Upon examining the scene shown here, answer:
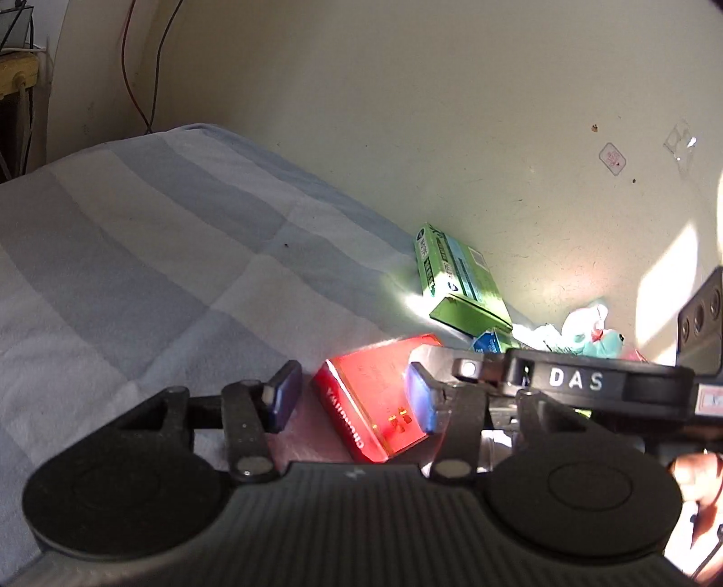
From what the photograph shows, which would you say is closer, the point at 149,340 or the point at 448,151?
the point at 149,340

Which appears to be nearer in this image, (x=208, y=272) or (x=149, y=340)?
(x=149, y=340)

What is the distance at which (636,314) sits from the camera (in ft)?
1.098

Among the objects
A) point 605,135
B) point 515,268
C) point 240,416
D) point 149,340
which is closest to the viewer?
point 240,416

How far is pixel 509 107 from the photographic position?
266mm

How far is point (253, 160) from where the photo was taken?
0.308 metres

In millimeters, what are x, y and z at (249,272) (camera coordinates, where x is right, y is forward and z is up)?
(-63, 200, 11)

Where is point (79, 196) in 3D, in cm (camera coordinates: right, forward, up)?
(-18.4, 16.5, 6.4)

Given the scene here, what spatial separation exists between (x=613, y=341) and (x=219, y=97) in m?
0.527

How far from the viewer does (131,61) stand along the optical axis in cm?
28.0

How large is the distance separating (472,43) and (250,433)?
0.344 metres

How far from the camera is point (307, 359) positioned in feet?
0.576

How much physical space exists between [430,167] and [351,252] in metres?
0.135

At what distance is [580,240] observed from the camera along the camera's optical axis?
0.314m

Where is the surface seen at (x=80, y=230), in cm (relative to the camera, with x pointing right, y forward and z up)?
(-16.2, 15.1, 3.6)

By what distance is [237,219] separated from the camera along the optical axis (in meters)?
0.230

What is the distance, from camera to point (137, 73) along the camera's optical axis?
295mm

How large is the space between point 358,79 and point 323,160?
98 mm

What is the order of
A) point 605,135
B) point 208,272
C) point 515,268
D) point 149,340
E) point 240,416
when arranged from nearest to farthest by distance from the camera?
point 240,416
point 149,340
point 208,272
point 605,135
point 515,268

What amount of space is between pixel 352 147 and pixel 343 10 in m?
0.153

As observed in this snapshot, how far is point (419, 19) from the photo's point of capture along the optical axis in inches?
9.40

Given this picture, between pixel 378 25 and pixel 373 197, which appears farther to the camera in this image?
pixel 373 197

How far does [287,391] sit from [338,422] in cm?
4.7
